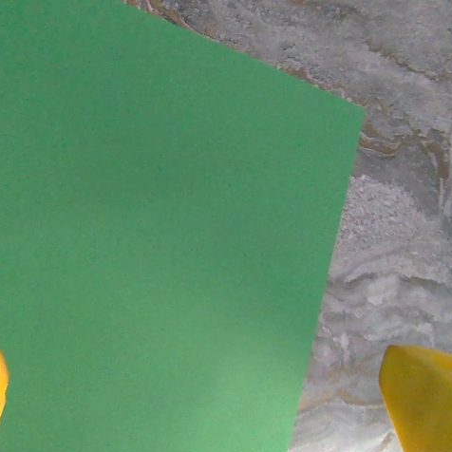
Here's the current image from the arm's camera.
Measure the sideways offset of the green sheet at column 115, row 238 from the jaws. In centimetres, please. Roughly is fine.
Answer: Left: 3 centimetres.
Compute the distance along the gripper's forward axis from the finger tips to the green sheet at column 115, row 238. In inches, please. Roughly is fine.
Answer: 3 inches.
